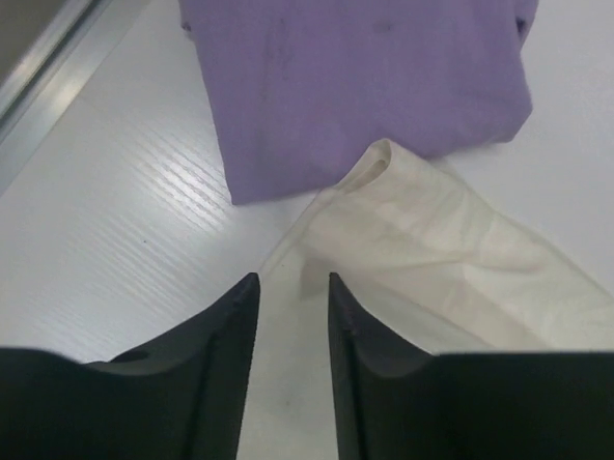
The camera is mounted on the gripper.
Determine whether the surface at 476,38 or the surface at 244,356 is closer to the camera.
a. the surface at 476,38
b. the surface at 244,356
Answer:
b
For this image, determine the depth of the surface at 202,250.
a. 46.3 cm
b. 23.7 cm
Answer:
b
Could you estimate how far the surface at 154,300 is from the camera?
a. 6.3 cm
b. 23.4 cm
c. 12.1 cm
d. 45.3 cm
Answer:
b
